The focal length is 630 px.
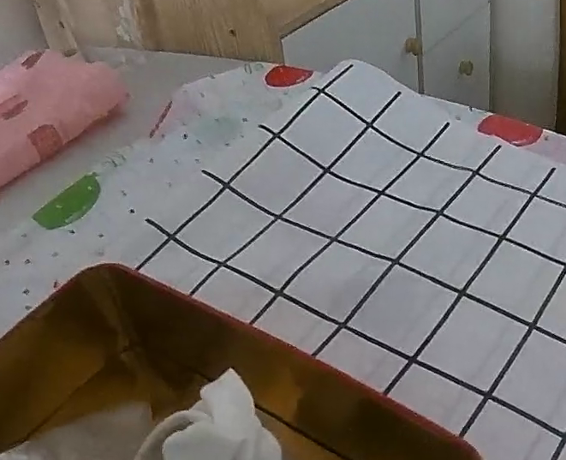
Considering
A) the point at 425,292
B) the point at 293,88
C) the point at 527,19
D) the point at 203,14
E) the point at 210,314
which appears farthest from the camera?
the point at 527,19

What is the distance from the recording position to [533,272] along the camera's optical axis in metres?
0.304

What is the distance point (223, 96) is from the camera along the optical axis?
484mm

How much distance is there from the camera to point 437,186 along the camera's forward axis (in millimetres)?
367

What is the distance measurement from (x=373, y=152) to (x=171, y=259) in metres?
0.143

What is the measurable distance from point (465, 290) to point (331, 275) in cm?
6.7

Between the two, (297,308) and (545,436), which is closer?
(545,436)

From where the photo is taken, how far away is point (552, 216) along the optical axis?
1.102 ft

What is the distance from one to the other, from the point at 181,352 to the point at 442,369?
0.112 m

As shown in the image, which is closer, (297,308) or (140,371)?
(140,371)

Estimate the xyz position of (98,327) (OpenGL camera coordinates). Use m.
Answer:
(-0.080, -0.041, -0.265)

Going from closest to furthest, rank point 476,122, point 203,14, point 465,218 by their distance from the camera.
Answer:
1. point 465,218
2. point 476,122
3. point 203,14

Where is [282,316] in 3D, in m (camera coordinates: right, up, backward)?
(0.000, -0.041, -0.304)

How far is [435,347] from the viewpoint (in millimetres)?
277

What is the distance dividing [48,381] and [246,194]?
6.60 inches

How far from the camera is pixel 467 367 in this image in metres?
0.267

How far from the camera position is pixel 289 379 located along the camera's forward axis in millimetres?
219

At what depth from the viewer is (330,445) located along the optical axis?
0.228 m

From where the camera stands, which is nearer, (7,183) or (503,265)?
(503,265)

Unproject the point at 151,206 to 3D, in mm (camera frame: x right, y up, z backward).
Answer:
(-83, 16, -399)

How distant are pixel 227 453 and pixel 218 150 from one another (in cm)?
31.7

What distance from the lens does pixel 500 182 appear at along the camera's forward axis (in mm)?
364

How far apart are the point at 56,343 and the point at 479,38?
0.907 metres
